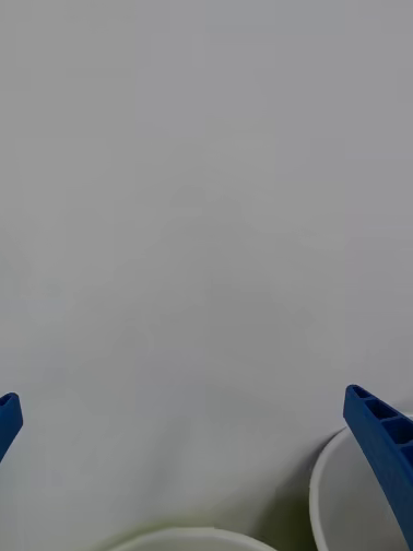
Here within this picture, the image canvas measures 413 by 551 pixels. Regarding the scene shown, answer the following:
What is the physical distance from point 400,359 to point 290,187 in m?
0.185

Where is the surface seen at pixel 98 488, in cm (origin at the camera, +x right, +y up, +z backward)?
(-6.9, -13.5, -26.8)

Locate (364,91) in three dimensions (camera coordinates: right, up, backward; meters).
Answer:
(0.108, 0.126, -0.299)

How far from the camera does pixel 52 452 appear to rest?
24.4 cm

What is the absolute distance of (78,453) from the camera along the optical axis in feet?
0.824

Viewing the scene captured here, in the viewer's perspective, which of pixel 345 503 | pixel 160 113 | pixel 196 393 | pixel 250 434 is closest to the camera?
pixel 160 113

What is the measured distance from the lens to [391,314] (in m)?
0.340

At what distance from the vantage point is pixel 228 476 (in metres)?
0.320

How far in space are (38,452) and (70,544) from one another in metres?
0.082

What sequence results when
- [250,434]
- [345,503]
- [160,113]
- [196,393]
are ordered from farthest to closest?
[345,503], [250,434], [196,393], [160,113]

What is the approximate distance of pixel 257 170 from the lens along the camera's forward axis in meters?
0.275

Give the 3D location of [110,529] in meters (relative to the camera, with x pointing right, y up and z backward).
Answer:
(-0.065, -0.173, -0.285)

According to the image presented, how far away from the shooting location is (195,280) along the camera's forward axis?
0.271m

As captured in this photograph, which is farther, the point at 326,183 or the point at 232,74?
the point at 326,183

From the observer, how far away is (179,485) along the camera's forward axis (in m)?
0.300

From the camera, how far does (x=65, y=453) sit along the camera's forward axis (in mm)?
247

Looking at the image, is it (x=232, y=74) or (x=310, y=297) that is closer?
(x=232, y=74)

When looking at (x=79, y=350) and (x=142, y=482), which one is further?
(x=142, y=482)

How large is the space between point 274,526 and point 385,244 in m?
0.248

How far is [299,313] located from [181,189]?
0.385ft

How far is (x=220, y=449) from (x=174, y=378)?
0.243 ft

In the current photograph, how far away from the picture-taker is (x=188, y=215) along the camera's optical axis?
0.859ft

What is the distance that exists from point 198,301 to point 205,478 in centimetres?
13.6
